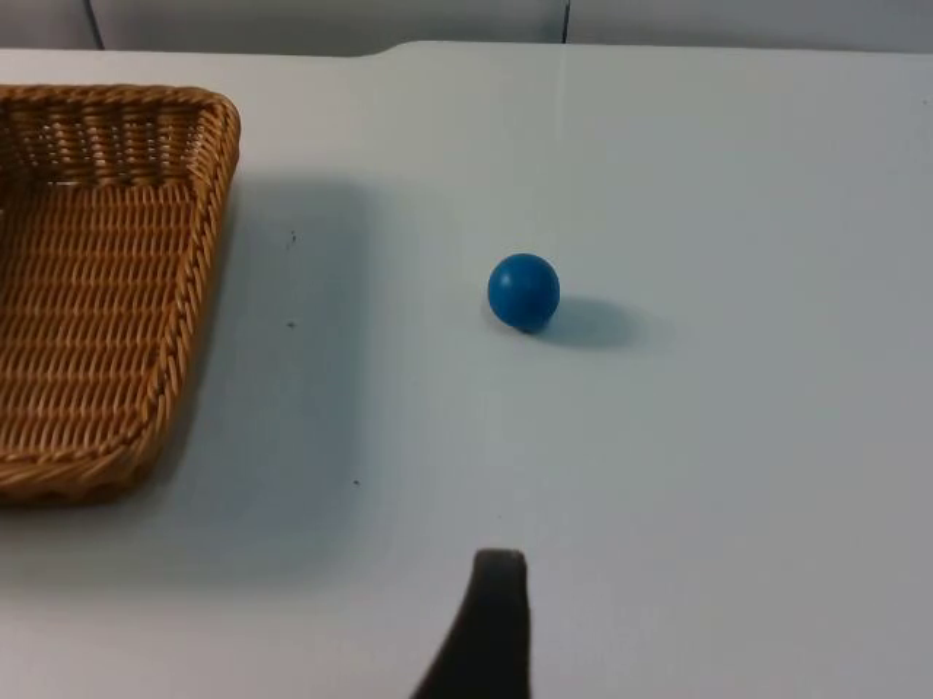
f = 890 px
Edge to edge, how wide is the ball at pixel column 524, row 291 (centimetres)? Digits only. 4.3
What's the camera depth reading for the ball at pixel column 524, row 291 (centimetres)? Digits only. 50.3
